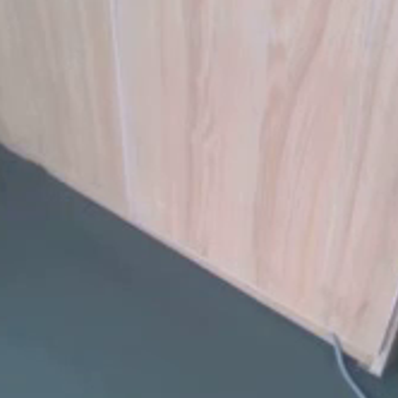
In the real scene, the wood cabinet seen at (291, 1) and the spot at (65, 120) are separated by 44.7cm, point to point.
Measured from the camera, the farther of the wood cabinet seen at (291, 1) and the spot at (238, 233) is the spot at (238, 233).
From the viewpoint of this photo, the spot at (37, 58) is 103.0cm away.
The distance of the spot at (262, 315) from the spot at (161, 279) is about 15.4cm.
The 3D distance between the spot at (336, 351) and the spot at (37, 58) comes to 55.9cm.
In camera coordinates, the spot at (161, 279) has a depth of 113.5cm.
The camera's distance to the spot at (336, 351) comes out to 106.5cm.
The vector from the spot at (58, 322) to the spot at (238, 233) has a length of 29.2cm.
